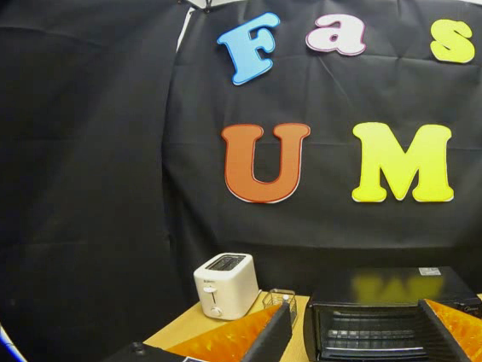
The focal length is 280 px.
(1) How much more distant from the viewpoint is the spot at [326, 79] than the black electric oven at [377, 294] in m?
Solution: 0.394 m.
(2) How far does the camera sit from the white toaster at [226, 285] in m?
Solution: 0.607 m.
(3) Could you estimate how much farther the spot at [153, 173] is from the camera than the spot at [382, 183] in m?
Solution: 0.200 m.
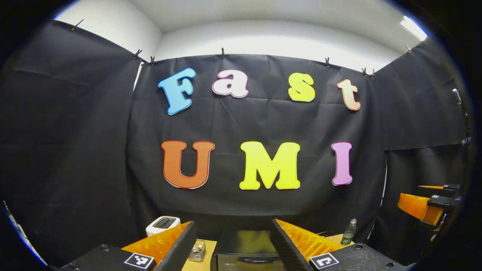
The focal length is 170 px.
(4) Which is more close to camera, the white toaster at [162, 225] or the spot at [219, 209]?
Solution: The white toaster at [162, 225].
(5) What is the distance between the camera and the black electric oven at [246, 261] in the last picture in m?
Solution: 0.319 m.
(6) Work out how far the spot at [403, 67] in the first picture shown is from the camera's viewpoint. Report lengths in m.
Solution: 0.686 m.
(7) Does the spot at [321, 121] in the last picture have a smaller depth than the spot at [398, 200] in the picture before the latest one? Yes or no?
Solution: No.
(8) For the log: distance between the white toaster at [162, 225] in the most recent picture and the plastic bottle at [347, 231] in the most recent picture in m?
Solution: 0.804 m.
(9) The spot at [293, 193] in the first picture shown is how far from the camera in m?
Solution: 0.810 m.
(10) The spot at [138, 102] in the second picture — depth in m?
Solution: 0.825 m.
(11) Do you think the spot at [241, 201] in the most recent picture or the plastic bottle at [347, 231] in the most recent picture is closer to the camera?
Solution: The plastic bottle at [347, 231] in the most recent picture.
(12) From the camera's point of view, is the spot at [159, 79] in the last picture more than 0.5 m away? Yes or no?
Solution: Yes.
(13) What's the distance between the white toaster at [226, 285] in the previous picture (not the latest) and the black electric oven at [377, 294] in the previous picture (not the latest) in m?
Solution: 0.351 m.
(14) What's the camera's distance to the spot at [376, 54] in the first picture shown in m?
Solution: 0.724 m.
